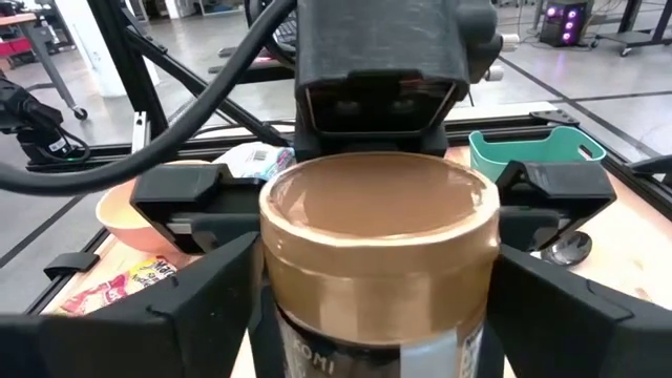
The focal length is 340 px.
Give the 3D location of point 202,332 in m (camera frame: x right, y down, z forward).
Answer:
(-0.027, 0.029, 0.068)

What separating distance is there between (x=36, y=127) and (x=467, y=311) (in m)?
0.793

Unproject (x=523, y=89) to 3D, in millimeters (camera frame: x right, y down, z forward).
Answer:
(1714, -921, 3098)

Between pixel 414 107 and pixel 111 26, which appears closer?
pixel 414 107

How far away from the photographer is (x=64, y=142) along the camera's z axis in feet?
2.182

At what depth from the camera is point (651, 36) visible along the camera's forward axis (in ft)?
12.467

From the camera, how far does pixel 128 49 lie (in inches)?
20.88

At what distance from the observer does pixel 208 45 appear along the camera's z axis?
4.186 metres

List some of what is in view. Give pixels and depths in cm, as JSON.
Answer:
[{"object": "jar", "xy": [379, 257], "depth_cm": 6.4}]

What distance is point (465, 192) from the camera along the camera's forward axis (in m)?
0.083

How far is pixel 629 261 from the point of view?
35.6cm

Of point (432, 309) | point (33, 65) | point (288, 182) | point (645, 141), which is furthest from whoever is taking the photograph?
point (33, 65)

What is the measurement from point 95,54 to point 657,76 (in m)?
5.441

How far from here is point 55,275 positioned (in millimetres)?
425

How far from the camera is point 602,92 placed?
288.9 centimetres

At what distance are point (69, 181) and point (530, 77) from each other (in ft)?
13.213

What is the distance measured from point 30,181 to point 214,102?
52 mm
